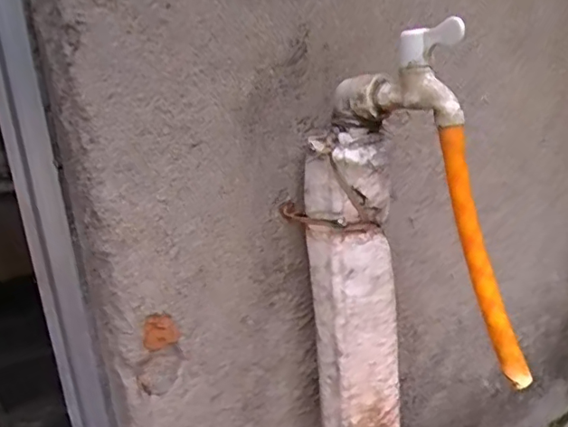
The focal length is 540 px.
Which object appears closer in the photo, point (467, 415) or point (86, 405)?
point (86, 405)

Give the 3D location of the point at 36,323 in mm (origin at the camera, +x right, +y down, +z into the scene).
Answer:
(-688, 306, 1496)

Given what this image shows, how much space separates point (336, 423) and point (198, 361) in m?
0.157

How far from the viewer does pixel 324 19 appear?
0.519 meters

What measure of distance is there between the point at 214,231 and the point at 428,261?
334mm

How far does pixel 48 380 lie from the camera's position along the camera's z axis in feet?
4.388

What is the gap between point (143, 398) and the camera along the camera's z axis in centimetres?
49.6

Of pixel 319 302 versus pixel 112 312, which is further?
pixel 319 302

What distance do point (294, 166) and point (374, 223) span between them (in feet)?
0.317

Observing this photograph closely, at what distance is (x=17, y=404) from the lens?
51.78 inches

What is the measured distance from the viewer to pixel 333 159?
0.481m

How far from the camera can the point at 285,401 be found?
0.602 meters

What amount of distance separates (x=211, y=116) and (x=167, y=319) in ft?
0.615

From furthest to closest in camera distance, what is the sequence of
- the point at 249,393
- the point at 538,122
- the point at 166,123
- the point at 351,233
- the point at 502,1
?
the point at 538,122, the point at 502,1, the point at 249,393, the point at 351,233, the point at 166,123

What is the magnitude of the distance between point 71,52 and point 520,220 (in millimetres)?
701

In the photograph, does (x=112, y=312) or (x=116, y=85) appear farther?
(x=112, y=312)

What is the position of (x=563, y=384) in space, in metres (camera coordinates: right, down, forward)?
(0.546, 0.334, 1.049)

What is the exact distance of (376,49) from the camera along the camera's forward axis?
575mm

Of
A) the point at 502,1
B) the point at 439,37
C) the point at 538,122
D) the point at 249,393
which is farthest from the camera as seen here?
the point at 538,122

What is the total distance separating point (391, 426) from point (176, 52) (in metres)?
0.418

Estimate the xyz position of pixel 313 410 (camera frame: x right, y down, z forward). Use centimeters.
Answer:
(3.5, 23.2, 63.3)

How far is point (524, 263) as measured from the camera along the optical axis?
2.880 feet

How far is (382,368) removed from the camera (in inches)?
20.98
